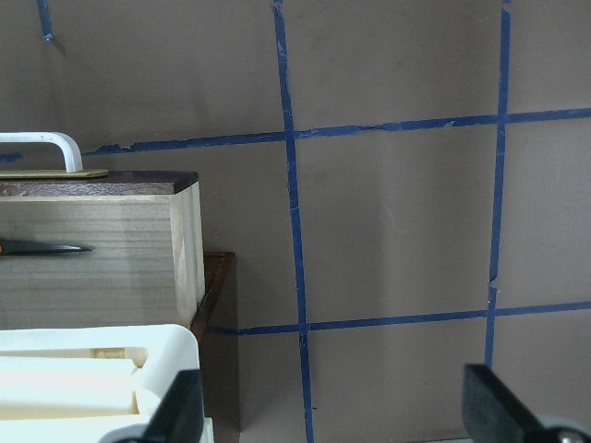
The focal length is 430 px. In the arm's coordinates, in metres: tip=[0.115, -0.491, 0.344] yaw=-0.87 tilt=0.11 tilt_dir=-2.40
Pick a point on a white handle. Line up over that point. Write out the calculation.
White handle: at (66, 143)
Spot straight below the gripper: (306, 210)
Error right in the image: about -0.185 m
Error up in the image: about 0.085 m
Image right, in the arm's axes = (cos(yaw), sin(yaw)) = (cos(-0.87), sin(-0.87)) = (0.645, -0.764)
Image up, in the arm's axes = (-sin(yaw), cos(yaw)) = (0.764, 0.645)
Move = error right * image right + error up * image up = -0.185 * (0.645, -0.764) + 0.085 * (0.764, 0.645) = (-0.054, 0.196) m
Goal = tip + move = (0.115, -0.491) + (-0.054, 0.196) = (0.061, -0.295) m
Length of the move = sqrt((-0.054)^2 + 0.196^2) = 0.203 m
Lined up before moving (within 0.02 m)? 0.203 >= 0.02, so no
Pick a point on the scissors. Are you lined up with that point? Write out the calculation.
Scissors: at (9, 246)
Spot straight below the gripper: (306, 210)
Error right in the image: about -0.266 m
Error up in the image: about -0.005 m
Image right, in the arm's axes = (cos(yaw), sin(yaw)) = (cos(-0.87), sin(-0.87)) = (0.645, -0.764)
Image up, in the arm's axes = (-sin(yaw), cos(yaw)) = (0.764, 0.645)
Move = error right * image right + error up * image up = -0.266 * (0.645, -0.764) + (-0.005) * (0.764, 0.645) = (-0.175, 0.200) m
Goal = tip + move = (0.115, -0.491) + (-0.175, 0.200) = (-0.060, -0.291) m
Length of the move = sqrt((-0.175)^2 + 0.200^2) = 0.266 m
Lined up (within 0.02 m)? 0.266 >= 0.02, so no
